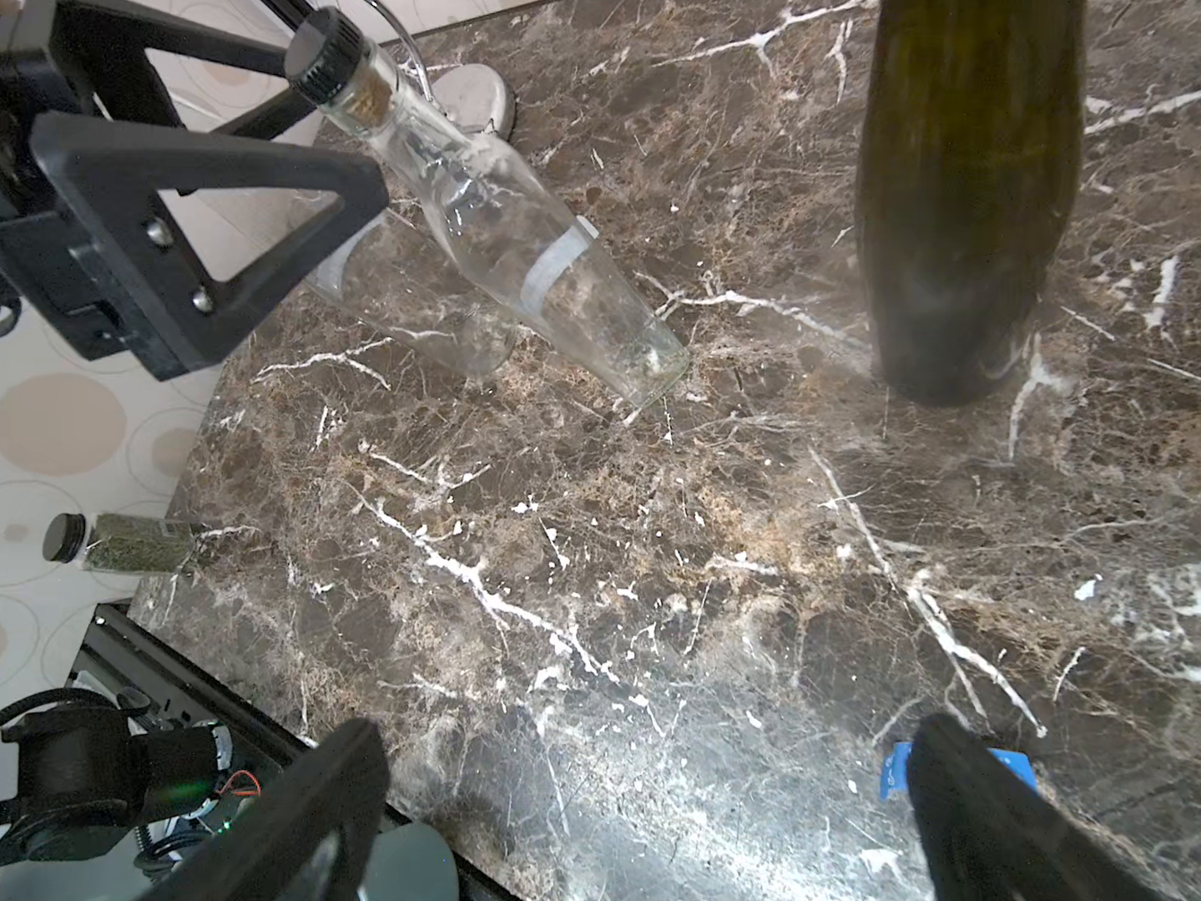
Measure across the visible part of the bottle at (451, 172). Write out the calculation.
Actual size ~ 26.4 cm
Endpoints: (309, 17), (657, 395)
Apparent size = sqrt((657 - 309)**2 + (395 - 17)**2) = 514 px
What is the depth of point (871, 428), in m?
0.34
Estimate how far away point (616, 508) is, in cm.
39.8
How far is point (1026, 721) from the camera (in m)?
0.27
